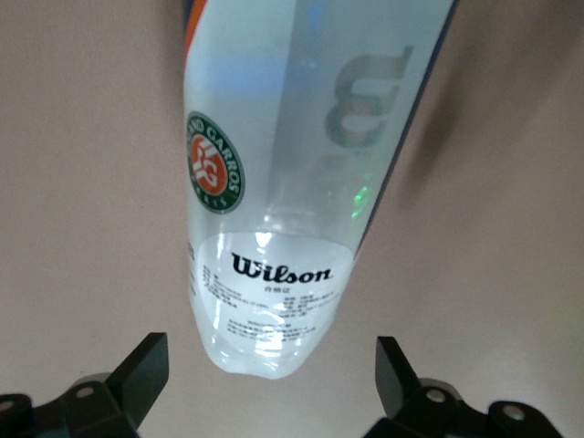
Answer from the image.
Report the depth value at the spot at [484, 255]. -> 8.1 in
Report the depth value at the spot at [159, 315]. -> 10.3 in
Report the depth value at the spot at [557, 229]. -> 7.5 in
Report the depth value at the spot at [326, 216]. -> 4.1 in
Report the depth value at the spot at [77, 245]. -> 8.6 in
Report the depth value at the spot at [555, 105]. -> 5.9 in
